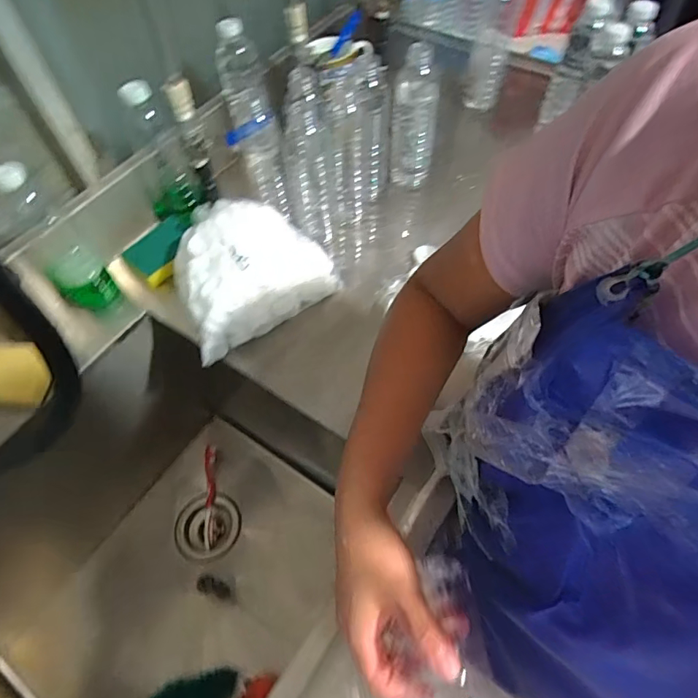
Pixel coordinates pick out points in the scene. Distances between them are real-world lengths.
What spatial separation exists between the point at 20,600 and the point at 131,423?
0.341 metres

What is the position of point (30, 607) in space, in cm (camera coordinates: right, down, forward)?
(-53.0, 42.9, 78.0)

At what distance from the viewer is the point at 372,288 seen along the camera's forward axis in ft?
2.196

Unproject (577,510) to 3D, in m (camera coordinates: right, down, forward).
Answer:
(0.125, 0.088, 0.257)

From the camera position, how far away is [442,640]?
0.935ft

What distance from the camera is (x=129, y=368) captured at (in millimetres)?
707

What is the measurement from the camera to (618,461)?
0.726 feet

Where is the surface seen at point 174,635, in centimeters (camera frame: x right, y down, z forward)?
(-33.0, 54.1, 88.4)

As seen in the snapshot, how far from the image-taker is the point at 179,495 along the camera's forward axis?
0.898m

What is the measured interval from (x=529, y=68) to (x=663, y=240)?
92.9 centimetres

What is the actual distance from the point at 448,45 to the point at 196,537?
3.700ft

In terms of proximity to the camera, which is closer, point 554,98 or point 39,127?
point 39,127

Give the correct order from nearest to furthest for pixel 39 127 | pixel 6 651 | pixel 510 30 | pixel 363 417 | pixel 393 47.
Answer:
pixel 363 417 → pixel 39 127 → pixel 6 651 → pixel 393 47 → pixel 510 30

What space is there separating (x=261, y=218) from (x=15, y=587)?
71.9 cm

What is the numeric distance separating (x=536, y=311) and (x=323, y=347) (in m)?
0.382

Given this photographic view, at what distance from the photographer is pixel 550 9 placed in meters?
1.037

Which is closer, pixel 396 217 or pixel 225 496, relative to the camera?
pixel 396 217

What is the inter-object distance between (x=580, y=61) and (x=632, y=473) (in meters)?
0.750

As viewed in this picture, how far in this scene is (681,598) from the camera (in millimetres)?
221

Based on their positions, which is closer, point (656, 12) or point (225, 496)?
point (656, 12)

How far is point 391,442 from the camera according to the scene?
365 mm

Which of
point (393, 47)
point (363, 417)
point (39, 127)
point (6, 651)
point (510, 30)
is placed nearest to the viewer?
point (363, 417)

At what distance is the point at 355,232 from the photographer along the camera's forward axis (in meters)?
0.750
